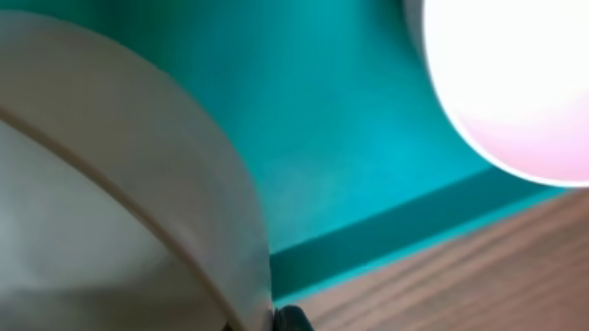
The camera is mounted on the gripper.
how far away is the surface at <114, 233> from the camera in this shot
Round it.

5 inches

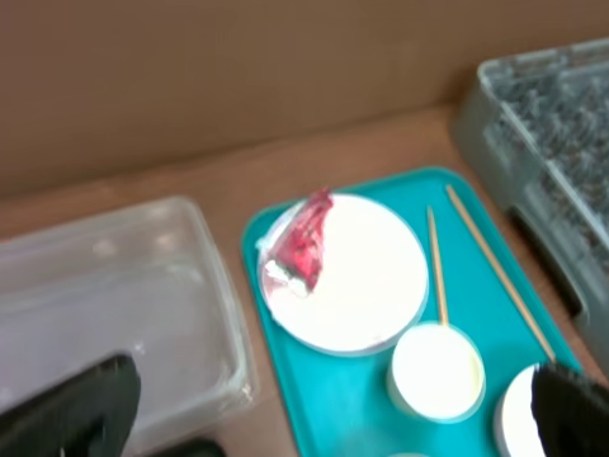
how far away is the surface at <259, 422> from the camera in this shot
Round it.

16 inches

